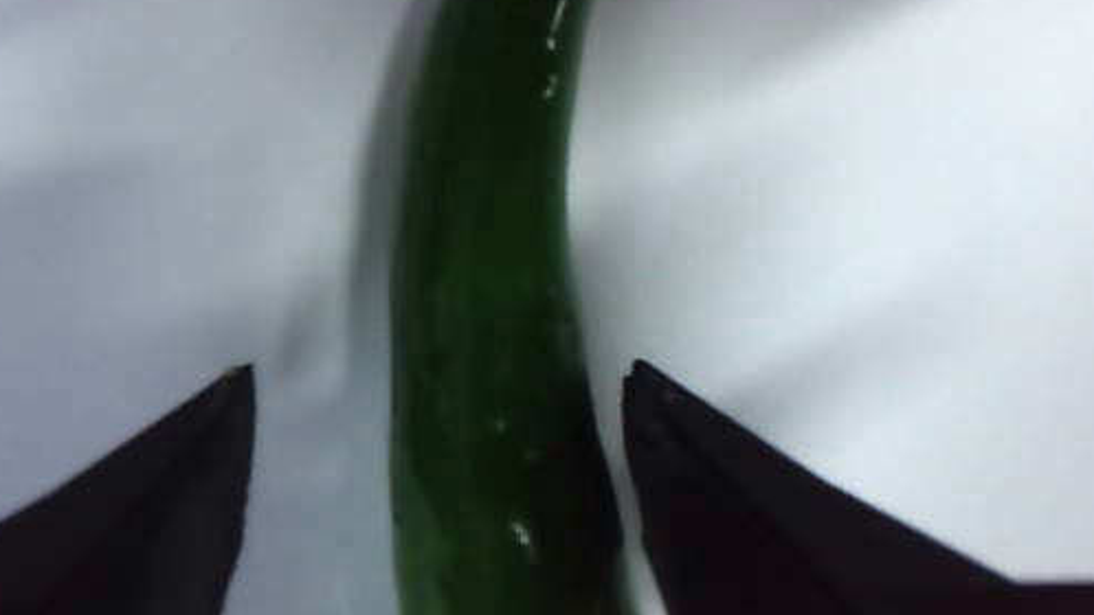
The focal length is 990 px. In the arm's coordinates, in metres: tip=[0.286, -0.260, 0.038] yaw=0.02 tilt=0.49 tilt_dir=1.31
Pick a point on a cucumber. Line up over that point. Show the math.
Cucumber: pixel (490, 306)
Where the gripper would land: (440, 398)
Error right in the image ≈ 0.005 m
Error up in the image ≈ 0.012 m
Image right, in the arm's axes = (cos(yaw), sin(yaw)) = (cos(0.02), sin(0.02)) = (1.000, 0.020)
Image up, in the arm's axes = (-sin(yaw), cos(yaw)) = (-0.020, 1.000)
Move = error right * image right + error up * image up = 0.005 * (1.000, 0.020) + 0.012 * (-0.020, 1.000) = (0.005, 0.012) m
New position = tip + move = (0.286, -0.260) + (0.005, 0.012) = (0.291, -0.248) m
Length of the move = sqrt(0.005^2 + 0.012^2) = 0.013 m
Lined up already (within 0.02 m)? 0.013 < 0.02, so yes
